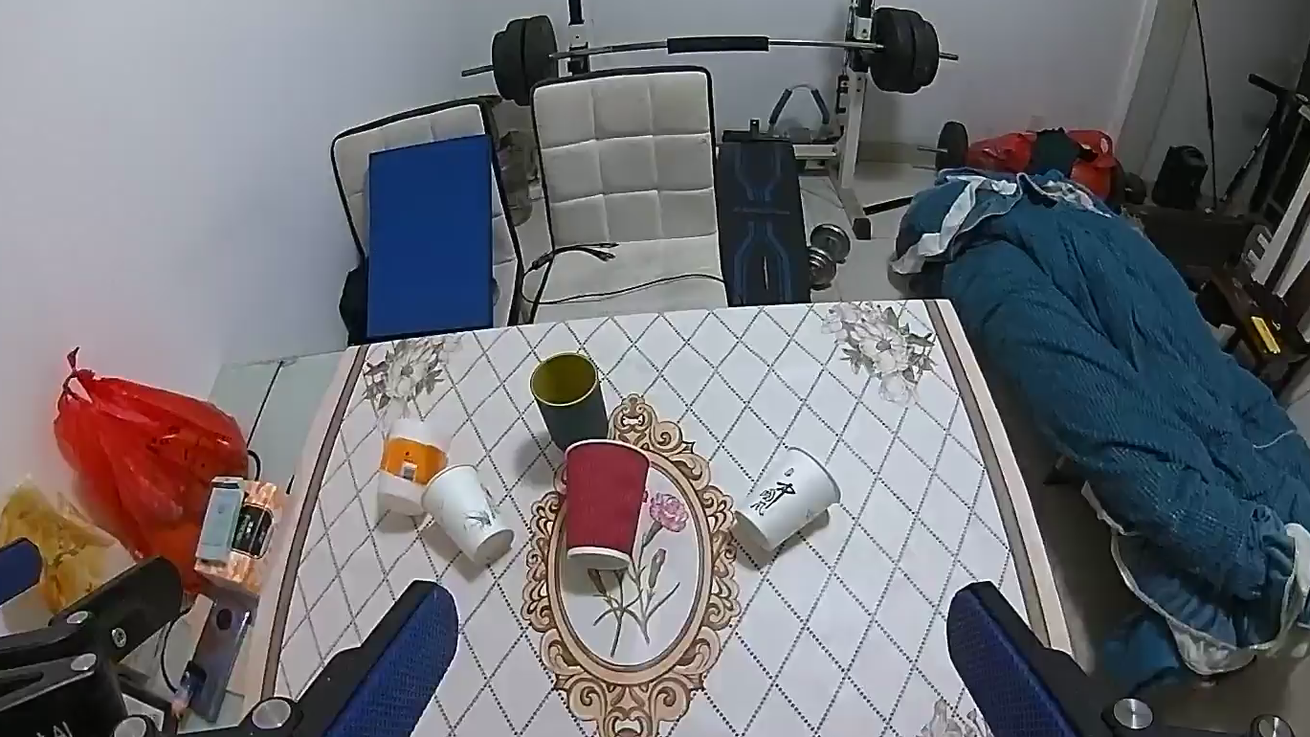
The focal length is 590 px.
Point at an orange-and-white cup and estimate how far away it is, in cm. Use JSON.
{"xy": [410, 451], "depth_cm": 60.1}
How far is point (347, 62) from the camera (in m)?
1.102
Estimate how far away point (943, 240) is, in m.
1.642
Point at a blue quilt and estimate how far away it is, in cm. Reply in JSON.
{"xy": [1113, 390], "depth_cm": 113.9}
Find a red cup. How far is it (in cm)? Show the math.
Position in the image: (608, 473)
Edge pixels: (606, 568), (608, 439)
Apparent size = √((608 − 606)² + (568 − 439)²) = 129 px
Real size ≈ 12.7 cm
Distance from the camera = focal length × real size / apparent size = 590 × 12.7 / 129 = 58.1 cm
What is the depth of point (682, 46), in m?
1.755
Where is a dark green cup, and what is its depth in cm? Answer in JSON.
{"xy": [565, 382], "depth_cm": 62.8}
